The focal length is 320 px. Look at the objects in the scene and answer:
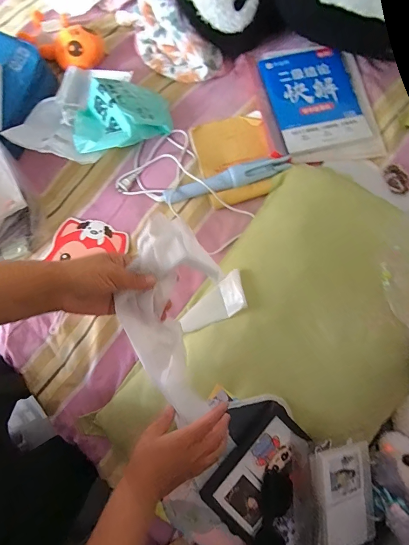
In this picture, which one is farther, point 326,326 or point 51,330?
point 51,330

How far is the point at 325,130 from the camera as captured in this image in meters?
0.747

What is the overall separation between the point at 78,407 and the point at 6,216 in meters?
0.381

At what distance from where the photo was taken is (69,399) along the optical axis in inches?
23.66

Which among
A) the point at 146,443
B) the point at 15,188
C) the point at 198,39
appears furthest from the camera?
the point at 198,39

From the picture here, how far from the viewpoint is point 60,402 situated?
59.8cm

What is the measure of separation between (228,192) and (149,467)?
1.711ft

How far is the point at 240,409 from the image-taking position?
511 mm

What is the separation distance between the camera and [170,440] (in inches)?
15.37

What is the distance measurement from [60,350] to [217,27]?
2.488ft

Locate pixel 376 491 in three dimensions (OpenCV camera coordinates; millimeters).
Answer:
(271, 346, 501)

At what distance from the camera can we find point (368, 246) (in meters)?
0.551

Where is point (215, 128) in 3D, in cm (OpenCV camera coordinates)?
(2.5, -33.2, 73.2)

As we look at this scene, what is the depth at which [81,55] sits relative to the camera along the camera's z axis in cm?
70.2

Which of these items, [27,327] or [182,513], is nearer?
[182,513]

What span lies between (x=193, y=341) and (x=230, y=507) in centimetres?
25.0

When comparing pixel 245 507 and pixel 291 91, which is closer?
pixel 245 507

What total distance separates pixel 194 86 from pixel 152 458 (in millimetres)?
765

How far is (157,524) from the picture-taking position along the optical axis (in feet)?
1.799

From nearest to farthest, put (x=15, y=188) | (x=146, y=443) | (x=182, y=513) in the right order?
(x=146, y=443)
(x=182, y=513)
(x=15, y=188)

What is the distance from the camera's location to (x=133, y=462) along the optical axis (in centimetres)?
38.0

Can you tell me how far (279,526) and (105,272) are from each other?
1.512ft

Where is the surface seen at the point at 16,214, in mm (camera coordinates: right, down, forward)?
(-356, -109, 602)
